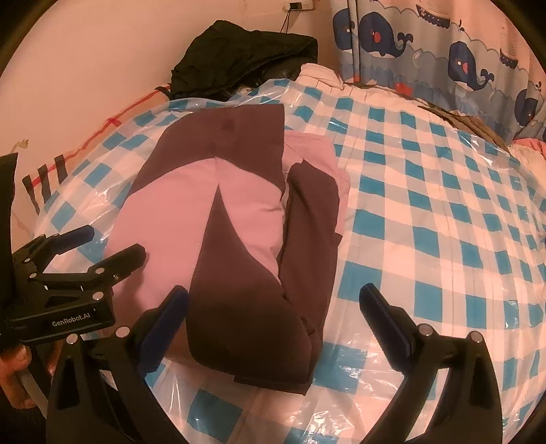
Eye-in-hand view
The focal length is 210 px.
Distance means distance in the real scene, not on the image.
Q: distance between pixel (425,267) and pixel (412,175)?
approximately 25.0 cm
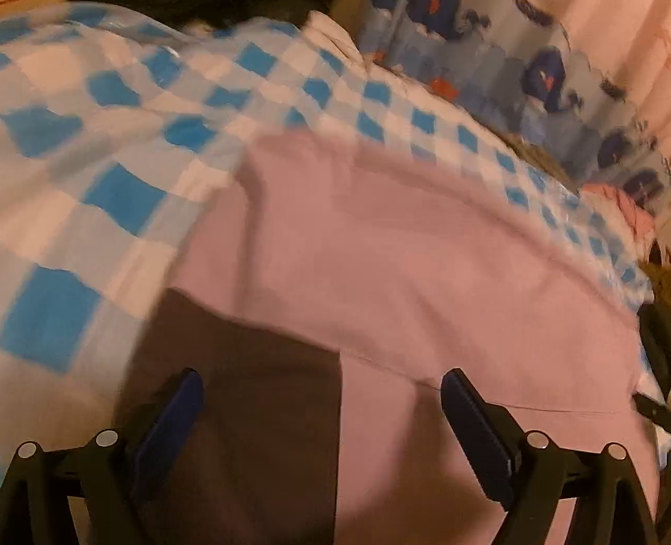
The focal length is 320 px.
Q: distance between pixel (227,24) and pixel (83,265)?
approximately 52.2 cm
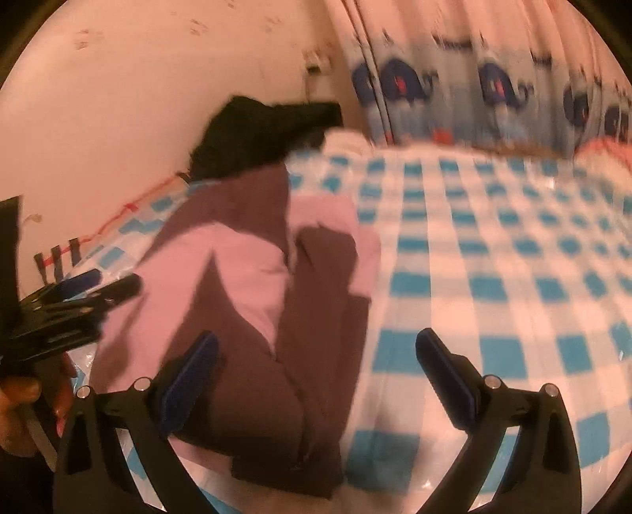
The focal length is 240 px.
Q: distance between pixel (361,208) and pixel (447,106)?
approximately 64.9 cm
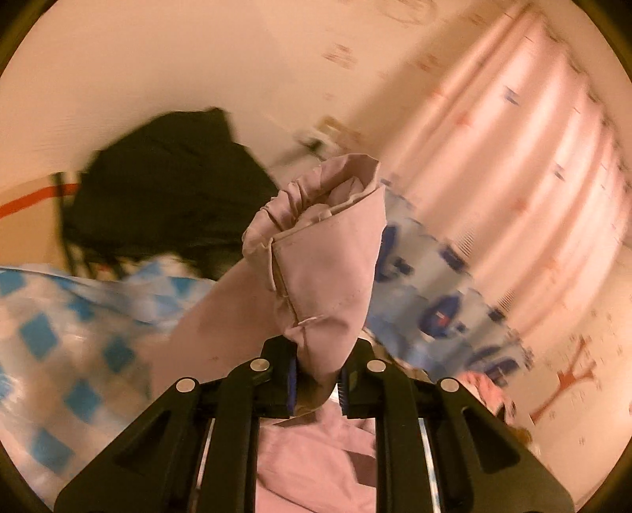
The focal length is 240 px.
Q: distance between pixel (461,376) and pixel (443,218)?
approximately 95.3 cm
